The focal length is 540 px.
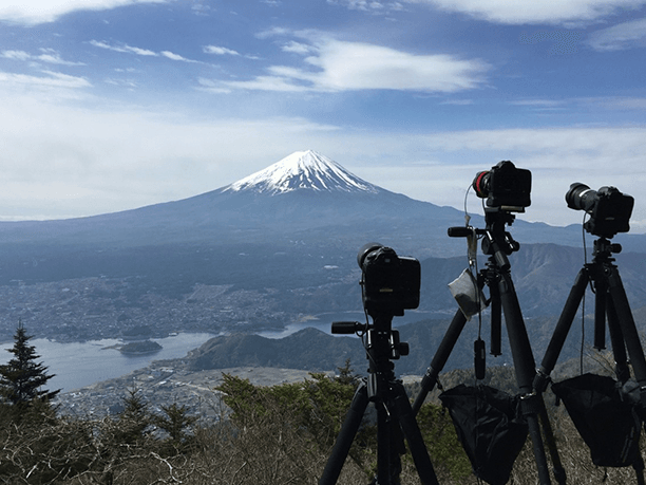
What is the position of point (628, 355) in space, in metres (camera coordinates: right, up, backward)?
(1.63, -0.60, -2.85)

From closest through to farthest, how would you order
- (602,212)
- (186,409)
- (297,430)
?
(602,212) < (297,430) < (186,409)

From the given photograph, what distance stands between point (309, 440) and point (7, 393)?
12197mm

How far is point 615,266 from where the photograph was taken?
2771mm

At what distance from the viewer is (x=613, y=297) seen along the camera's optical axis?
276 centimetres

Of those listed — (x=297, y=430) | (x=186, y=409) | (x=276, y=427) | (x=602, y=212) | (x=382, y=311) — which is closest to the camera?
(x=382, y=311)

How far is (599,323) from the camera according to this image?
2.95 metres

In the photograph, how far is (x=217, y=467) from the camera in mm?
4632

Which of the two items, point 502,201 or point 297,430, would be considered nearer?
point 502,201

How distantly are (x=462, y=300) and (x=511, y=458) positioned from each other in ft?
2.94

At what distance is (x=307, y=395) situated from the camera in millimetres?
8815

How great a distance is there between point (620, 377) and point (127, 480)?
4.41 meters

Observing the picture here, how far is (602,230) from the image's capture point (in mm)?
2780

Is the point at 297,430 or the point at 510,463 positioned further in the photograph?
the point at 297,430

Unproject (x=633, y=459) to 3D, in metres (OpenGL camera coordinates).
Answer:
(1.66, -1.15, -2.84)

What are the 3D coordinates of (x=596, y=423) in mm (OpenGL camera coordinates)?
(1487, -980, -2892)

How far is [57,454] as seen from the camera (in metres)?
6.18

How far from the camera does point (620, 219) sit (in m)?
2.76

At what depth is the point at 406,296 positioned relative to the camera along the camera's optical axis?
2.22m

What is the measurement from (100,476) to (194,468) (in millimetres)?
1247

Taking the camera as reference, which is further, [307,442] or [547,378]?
[307,442]

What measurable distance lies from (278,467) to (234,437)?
1.10 m

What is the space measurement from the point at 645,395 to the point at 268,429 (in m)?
4.05
